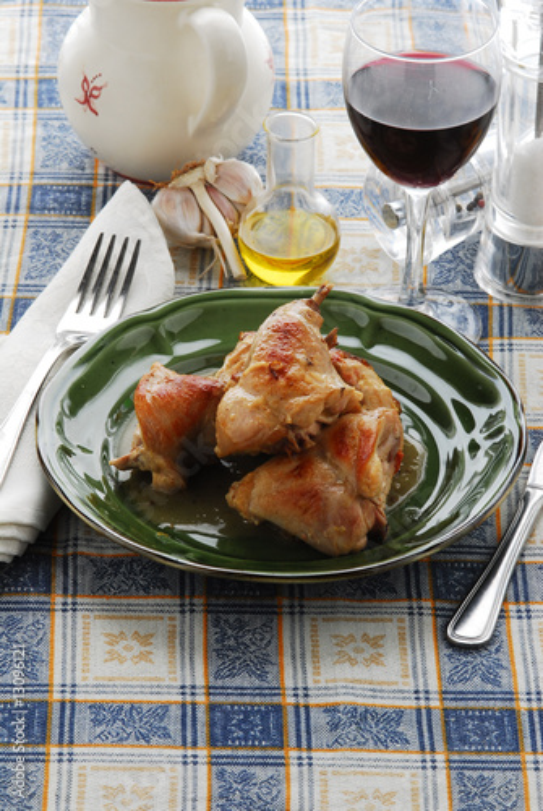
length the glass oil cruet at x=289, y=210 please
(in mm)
117
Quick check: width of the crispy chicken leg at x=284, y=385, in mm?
62
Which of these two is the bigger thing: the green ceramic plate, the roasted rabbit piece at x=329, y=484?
green ceramic plate
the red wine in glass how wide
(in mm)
83
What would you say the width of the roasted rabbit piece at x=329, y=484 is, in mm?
59
